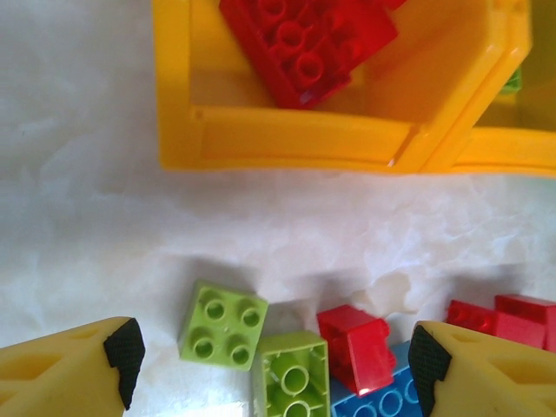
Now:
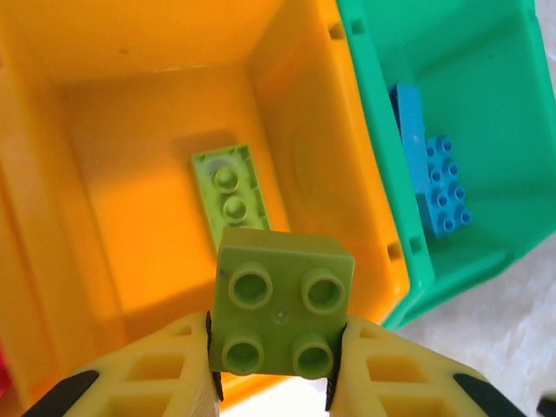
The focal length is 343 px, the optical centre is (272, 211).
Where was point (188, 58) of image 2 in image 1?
out of view
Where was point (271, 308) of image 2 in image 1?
moved
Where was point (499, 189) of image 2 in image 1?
out of view
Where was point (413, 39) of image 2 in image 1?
out of view
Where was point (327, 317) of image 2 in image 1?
moved
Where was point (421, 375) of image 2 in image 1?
on the gripper
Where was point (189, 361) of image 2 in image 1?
on the gripper
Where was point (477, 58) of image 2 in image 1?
out of view
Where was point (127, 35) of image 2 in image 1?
out of view
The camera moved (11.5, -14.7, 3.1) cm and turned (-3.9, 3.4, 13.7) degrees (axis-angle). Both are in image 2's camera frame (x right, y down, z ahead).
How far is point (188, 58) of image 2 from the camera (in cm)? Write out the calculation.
In image 1: out of view, so can't triangulate
Estimated depth ≈ 16.8 cm
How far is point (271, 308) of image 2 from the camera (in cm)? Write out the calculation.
In image 1: it moved, so can't triangulate
Estimated depth ≈ 7.8 cm
